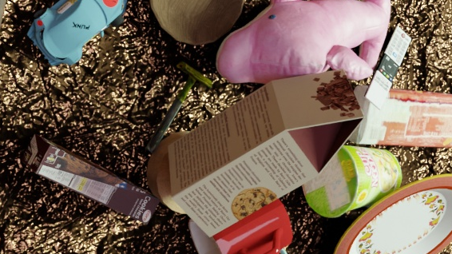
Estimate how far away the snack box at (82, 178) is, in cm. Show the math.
Edge pixels: (27, 149), (153, 213)
True size ≈ 15.2 cm
Size in pixels = √((153 − 27)² + (213 − 149)²) = 141 px
Focal length ≈ 730 px
Distance = focal length × true size / size in pixels = 730 × 15.2 / 141 = 78.7 cm
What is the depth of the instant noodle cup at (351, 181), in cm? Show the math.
Edge pixels: (309, 206), (391, 153)
True size ≈ 12.9 cm
Size in pixels = √((391 − 309)² + (206 − 153)²) = 98 px
Distance = focal length × true size / size in pixels = 730 × 12.9 / 98 = 96.1 cm
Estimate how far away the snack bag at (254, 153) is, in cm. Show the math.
Edge pixels: (171, 199), (352, 90)
True size ≈ 22.3 cm
Size in pixels = √((352 − 171)² + (199 − 90)²) = 211 px
Distance = focal length × true size / size in pixels = 730 × 22.3 / 211 = 77.2 cm
